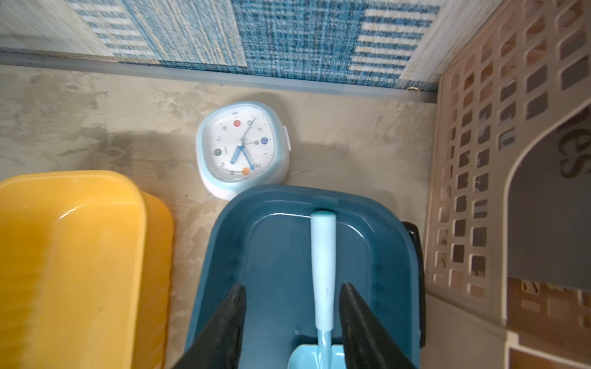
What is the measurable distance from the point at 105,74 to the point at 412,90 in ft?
1.42

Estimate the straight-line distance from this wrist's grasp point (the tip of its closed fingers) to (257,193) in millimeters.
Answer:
96

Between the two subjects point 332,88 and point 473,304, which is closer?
point 473,304

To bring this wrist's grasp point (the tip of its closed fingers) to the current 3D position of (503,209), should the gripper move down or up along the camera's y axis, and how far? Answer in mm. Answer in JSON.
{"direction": "up", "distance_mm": 33}

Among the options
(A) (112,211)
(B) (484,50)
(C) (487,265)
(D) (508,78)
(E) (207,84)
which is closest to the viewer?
(C) (487,265)

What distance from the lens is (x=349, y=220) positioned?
0.730ft

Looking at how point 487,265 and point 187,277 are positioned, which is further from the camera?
point 187,277

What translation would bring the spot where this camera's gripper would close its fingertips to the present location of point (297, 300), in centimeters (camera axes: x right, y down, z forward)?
(0.5, 6.2, 11.7)

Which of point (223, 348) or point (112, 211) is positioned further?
point (112, 211)

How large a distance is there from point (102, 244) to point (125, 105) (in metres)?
0.17

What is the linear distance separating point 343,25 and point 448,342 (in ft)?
0.96

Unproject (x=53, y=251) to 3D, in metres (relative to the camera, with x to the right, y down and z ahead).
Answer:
(-0.263, 0.070, 0.227)

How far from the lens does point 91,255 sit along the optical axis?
23.0cm

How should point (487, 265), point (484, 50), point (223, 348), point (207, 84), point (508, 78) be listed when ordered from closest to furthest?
point (223, 348), point (487, 265), point (508, 78), point (484, 50), point (207, 84)

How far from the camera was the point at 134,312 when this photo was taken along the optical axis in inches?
6.36

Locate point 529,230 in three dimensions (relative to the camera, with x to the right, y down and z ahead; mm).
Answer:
(172, 32, 149)

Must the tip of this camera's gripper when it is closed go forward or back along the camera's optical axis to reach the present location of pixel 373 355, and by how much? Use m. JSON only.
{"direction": "back", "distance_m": 0.037}

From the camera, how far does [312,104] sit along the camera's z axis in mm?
269

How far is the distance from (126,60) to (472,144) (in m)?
0.45

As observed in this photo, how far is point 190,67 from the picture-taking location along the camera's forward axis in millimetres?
309

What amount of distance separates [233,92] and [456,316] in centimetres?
31.7

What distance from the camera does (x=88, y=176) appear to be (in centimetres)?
18.3

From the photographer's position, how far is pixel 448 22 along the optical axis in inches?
8.38

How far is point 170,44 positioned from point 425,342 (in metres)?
0.42

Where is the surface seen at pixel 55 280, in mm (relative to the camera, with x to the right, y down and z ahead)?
(-255, 98, 223)

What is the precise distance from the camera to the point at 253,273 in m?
0.22

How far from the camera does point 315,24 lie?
23.1 centimetres
